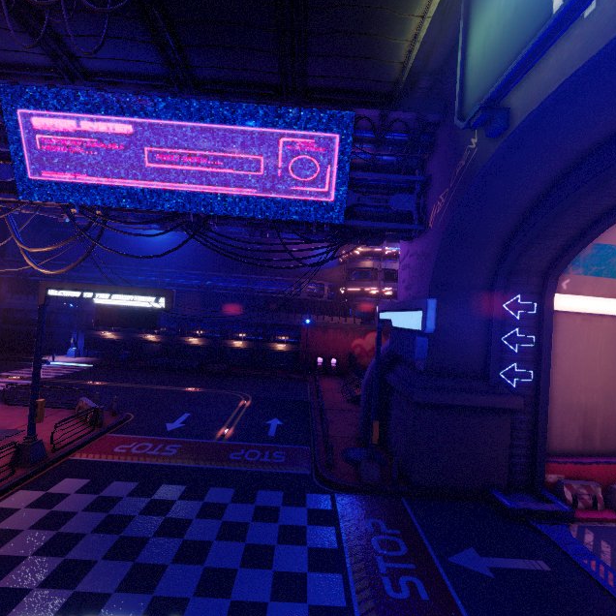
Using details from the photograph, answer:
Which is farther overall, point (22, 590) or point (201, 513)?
point (201, 513)

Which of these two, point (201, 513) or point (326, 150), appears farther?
point (326, 150)

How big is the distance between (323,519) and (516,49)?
14235 millimetres

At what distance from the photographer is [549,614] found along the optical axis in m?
7.48

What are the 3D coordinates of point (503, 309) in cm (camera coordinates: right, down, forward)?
(819, 6, 1299)

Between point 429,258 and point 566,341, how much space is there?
7233 mm

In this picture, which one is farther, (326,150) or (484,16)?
(326,150)

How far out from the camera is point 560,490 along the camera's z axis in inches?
477

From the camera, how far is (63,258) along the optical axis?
129ft

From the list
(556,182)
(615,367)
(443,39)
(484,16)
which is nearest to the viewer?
(484,16)

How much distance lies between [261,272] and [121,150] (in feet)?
139

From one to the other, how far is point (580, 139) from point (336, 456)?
47.7 feet

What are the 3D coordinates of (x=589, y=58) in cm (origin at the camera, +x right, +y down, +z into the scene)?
(547, -485, 601)

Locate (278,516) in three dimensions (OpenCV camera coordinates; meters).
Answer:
(-0.99, 7.01, 10.40)

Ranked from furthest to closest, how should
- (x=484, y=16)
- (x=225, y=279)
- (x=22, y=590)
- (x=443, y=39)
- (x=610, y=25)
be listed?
(x=225, y=279), (x=443, y=39), (x=484, y=16), (x=22, y=590), (x=610, y=25)

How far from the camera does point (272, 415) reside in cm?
2068

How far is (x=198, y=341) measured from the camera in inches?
1416

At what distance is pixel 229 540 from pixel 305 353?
2651 cm

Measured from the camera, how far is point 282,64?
35.6ft

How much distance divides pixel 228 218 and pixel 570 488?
1809cm

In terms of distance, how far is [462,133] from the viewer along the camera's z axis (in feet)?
36.3

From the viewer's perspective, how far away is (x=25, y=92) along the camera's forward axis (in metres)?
12.3

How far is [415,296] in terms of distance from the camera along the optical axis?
14556 mm
